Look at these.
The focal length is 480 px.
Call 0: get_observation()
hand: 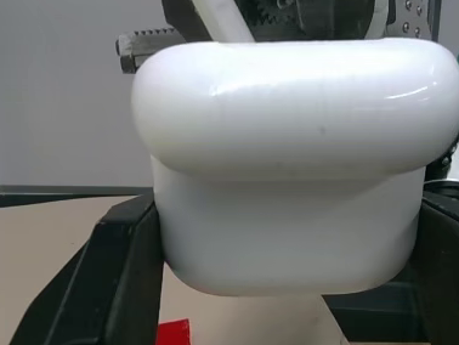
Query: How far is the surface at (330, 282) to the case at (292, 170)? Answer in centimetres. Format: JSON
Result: {"estimate_cm": 3}
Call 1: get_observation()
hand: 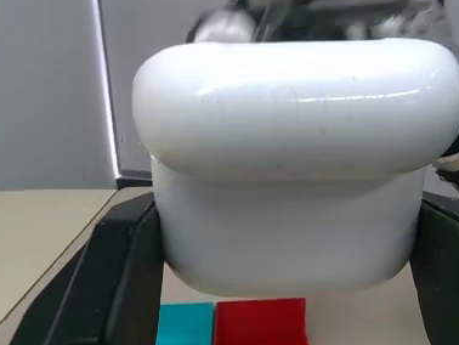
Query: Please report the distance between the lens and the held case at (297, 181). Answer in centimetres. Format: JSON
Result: {"estimate_cm": 8}
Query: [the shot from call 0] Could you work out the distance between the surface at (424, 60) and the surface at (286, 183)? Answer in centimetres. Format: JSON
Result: {"estimate_cm": 3}
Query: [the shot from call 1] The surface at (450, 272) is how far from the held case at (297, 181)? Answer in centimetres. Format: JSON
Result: {"estimate_cm": 3}
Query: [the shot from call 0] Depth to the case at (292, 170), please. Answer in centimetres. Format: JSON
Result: {"estimate_cm": 7}
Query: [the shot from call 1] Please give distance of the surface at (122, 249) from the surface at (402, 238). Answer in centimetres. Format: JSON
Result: {"estimate_cm": 5}
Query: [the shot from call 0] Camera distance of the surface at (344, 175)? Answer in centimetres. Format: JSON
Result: {"estimate_cm": 8}
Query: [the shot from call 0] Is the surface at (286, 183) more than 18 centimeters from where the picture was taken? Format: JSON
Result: {"estimate": false}
